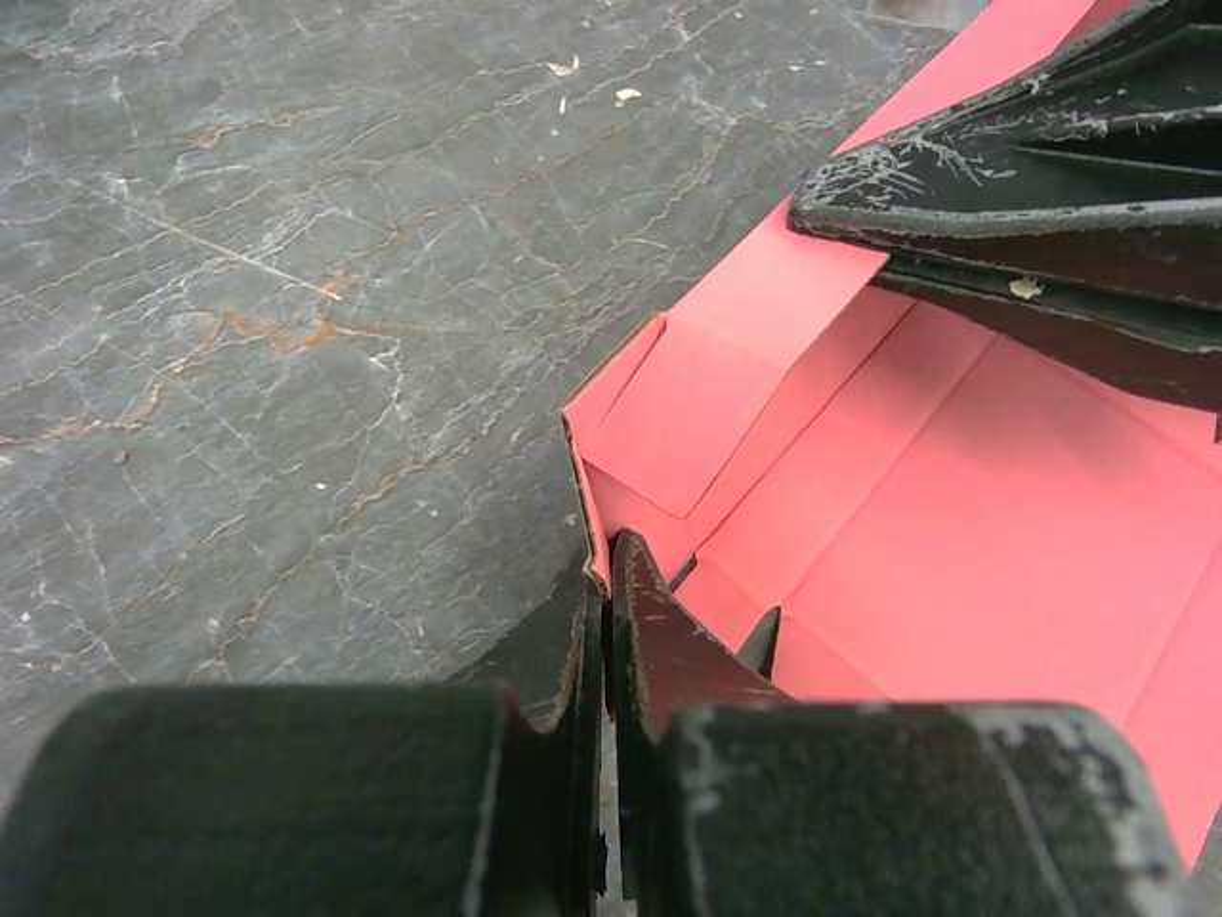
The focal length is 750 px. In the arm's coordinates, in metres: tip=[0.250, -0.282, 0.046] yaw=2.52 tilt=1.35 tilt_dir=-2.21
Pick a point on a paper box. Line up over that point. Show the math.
Paper box: at (969, 524)
Where the gripper would land: (610, 558)
Gap right in the image ≈ 0.094 m
Gap up in the image ≈ 0.022 m
Image right, in the arm's axes = (cos(yaw), sin(yaw)) = (cos(2.52), sin(2.52)) = (-0.813, 0.582)
Image up, in the arm's axes = (-sin(yaw), cos(yaw)) = (-0.582, -0.813)
Move = gap right × image right + gap up × image up = 0.094 × (-0.813, 0.582) + 0.022 × (-0.582, -0.813) = (-0.089, 0.037) m
Goal = tip + move = (0.250, -0.282) + (-0.089, 0.037) = (0.161, -0.245) m
Distance to move = √((-0.089)² + 0.037²) = 0.096 m
Lined up to begin with (within 0.02 m)? 0.096 ≥ 0.02, so no
